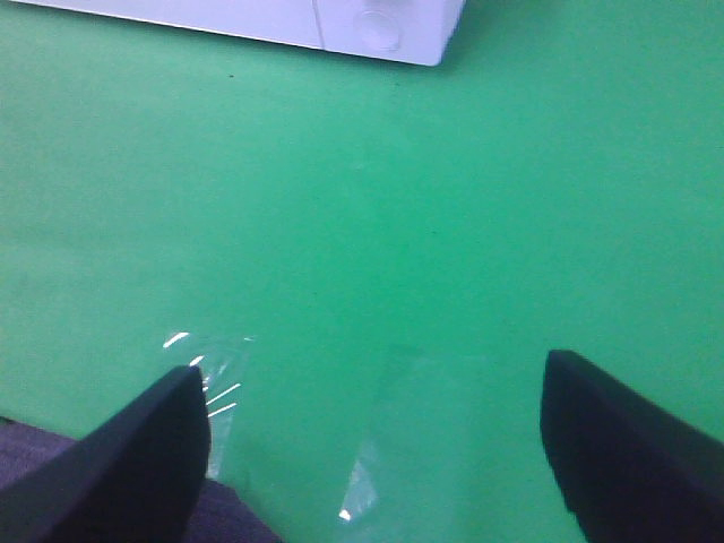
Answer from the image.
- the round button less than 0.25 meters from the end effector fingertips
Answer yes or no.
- no
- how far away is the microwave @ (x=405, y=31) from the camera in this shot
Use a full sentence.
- The range from the camera to the microwave is 0.395 meters.
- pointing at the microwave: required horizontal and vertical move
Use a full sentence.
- Lining up the fingers on the microwave means moving them 0.032 meters right and 0.080 meters up.
